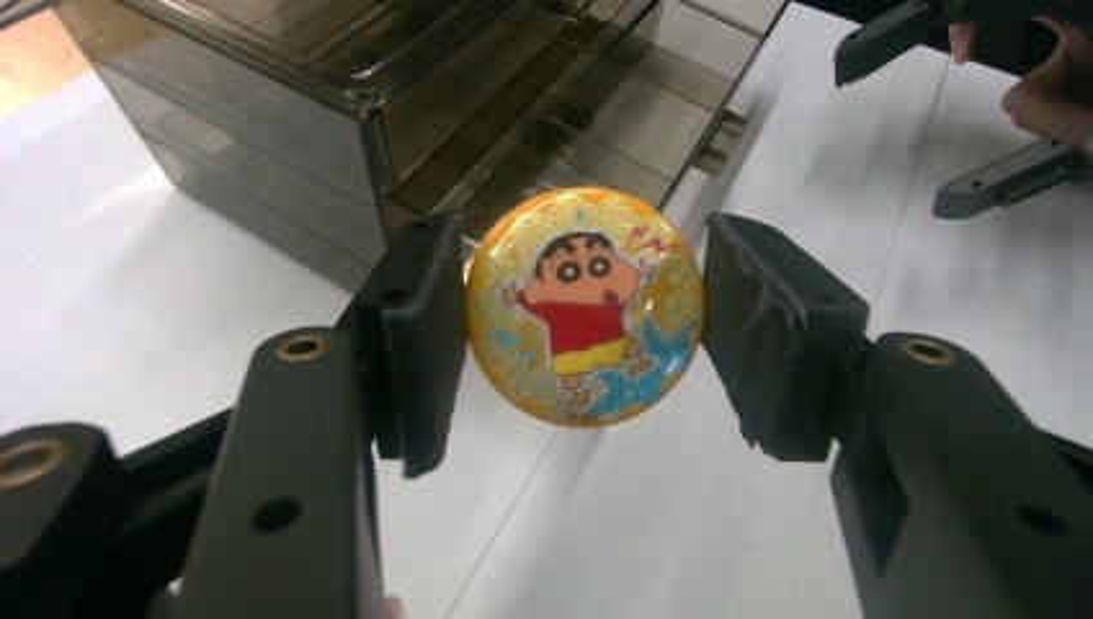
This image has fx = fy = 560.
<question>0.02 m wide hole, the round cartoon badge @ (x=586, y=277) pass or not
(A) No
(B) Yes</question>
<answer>A</answer>
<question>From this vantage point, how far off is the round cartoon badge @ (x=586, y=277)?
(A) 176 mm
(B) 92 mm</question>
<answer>B</answer>
